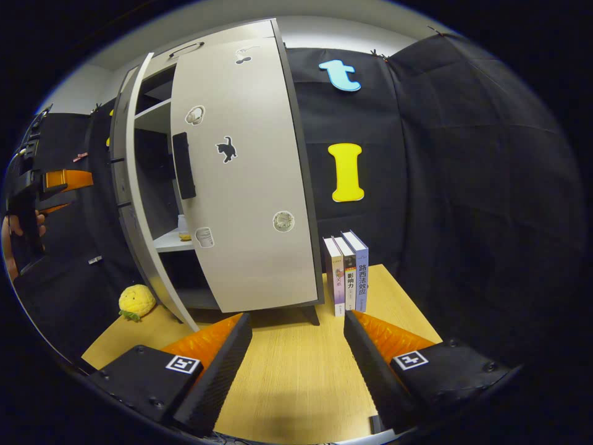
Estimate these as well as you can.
From where this photo was taken, how far away is the shoe cabinet at (156, 185) in inches? Leave out the unit.
Answer:
22.0
Find the distance between pixel (402, 120) and the camera. In inches, please. Leave out the unit.
Answer:
30.8
Tell me which of the pale shoe at (182, 227) and the yellow plush toy at (136, 301) sits nearer to the lens.
Answer:
pale shoe
Depth reading at pixel (335, 87) in inches? Leave out the unit.
Answer:
28.7
